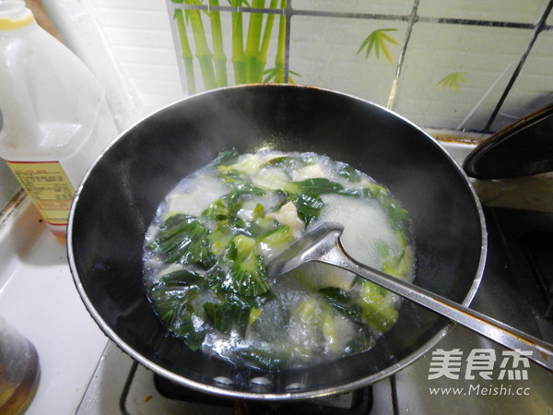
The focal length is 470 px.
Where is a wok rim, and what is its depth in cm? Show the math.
Pixel: (288, 394)
Opposite edges: (77, 287), (483, 265)
Size in the image = sqrt((483 - 77)^2 + (287 - 265)^2) = 407 px
Physical size ≈ 26.0 cm
Distance = focal length * physical size / size in the image = 470 * 26.0 / 407 = 30.0 cm
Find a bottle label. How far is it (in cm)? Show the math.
Pixel: (46, 188)
Opposite edges: (25, 161), (67, 218)
Size in the image = sqrt((67 - 25)^2 + (218 - 161)^2) = 71 px
Physical size ≈ 6.3 cm
Distance = focal length * physical size / size in the image = 470 * 6.3 / 71 = 41.7 cm
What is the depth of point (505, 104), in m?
0.481
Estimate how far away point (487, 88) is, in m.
0.471
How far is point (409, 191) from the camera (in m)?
0.456
